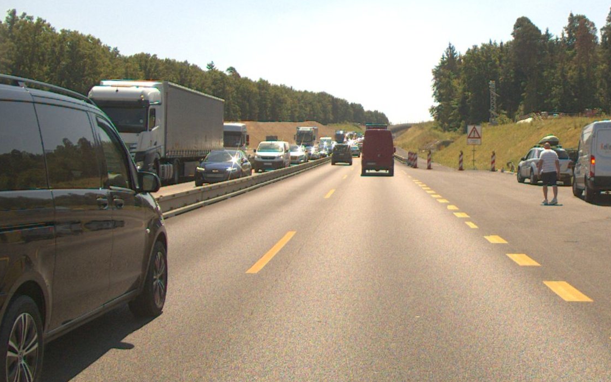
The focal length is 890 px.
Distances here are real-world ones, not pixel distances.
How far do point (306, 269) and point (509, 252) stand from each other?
148 inches

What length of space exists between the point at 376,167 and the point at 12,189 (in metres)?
46.8

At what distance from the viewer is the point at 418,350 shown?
22.0 ft

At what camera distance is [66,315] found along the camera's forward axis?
6.17 m

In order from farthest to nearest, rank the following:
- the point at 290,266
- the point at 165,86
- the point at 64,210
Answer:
the point at 165,86 > the point at 290,266 > the point at 64,210

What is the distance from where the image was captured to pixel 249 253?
1365cm

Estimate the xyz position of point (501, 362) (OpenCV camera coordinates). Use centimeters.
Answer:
(146, 122, 657)

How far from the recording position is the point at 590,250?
13910 millimetres

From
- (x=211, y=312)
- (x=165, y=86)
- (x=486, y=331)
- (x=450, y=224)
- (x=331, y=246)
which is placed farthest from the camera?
(x=165, y=86)

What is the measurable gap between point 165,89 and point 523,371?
30786 mm

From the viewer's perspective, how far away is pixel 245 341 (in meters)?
7.42

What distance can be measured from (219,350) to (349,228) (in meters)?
11.0

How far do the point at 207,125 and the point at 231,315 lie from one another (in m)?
36.4

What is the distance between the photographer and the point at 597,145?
88.9 ft

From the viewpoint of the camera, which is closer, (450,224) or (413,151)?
(450,224)

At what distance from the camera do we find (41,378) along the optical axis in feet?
20.4

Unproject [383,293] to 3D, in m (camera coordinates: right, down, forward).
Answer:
(0.85, 1.07, 9.69)

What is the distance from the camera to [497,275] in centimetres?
1126

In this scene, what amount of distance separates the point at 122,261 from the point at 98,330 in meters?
0.95

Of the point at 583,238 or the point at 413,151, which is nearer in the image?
the point at 583,238

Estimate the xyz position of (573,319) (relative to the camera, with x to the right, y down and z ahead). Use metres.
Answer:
(2.53, 1.16, 8.22)

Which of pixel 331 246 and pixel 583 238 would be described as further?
pixel 583 238

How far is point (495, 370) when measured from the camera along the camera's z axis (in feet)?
20.5
